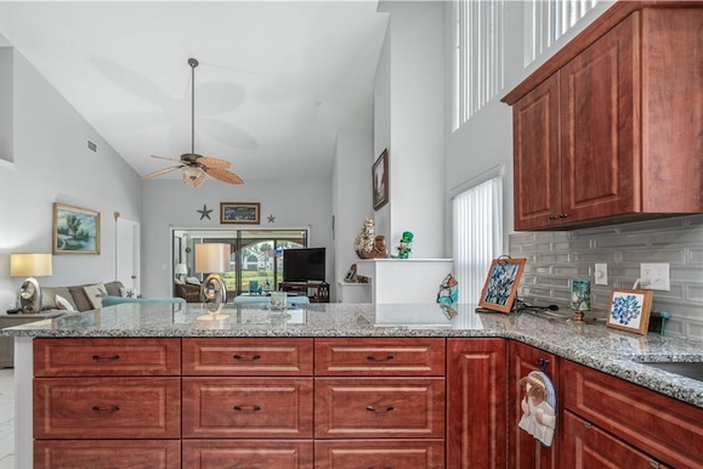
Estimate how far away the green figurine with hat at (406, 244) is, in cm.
399.6
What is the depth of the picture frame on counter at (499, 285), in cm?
248.4
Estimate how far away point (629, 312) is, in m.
1.711
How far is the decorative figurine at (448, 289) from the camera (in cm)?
301.4
